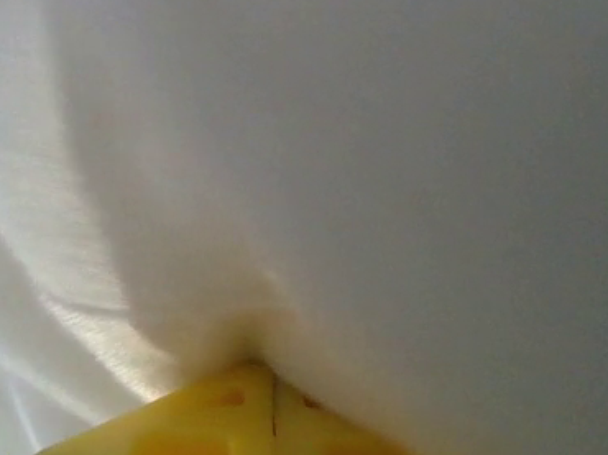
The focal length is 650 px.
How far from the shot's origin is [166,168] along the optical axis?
86 millimetres

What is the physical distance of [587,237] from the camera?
6.2 cm

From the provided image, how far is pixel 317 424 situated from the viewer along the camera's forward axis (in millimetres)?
75

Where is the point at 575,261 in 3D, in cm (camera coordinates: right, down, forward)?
(2.6, 0.3, 6.3)

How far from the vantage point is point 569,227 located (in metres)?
0.062

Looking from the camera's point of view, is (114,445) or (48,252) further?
(48,252)

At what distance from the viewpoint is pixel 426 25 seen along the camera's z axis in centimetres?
5.9

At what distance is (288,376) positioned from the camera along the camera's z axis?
0.087m

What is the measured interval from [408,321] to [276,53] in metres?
0.034

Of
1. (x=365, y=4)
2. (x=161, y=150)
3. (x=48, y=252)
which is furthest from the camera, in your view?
(x=48, y=252)

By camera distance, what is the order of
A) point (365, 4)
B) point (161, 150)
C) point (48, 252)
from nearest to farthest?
point (365, 4) < point (161, 150) < point (48, 252)

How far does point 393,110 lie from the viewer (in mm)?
65

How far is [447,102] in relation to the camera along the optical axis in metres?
0.062

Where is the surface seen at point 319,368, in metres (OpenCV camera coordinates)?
(0.002, 0.018, 0.087)

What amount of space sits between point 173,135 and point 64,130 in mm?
21

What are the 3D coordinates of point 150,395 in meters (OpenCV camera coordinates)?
(-0.027, 0.029, 0.114)

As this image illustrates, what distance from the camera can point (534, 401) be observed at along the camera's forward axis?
7.1 centimetres

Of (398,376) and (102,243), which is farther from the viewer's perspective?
(102,243)

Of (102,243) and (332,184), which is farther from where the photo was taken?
(102,243)

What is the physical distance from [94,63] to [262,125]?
0.087 ft
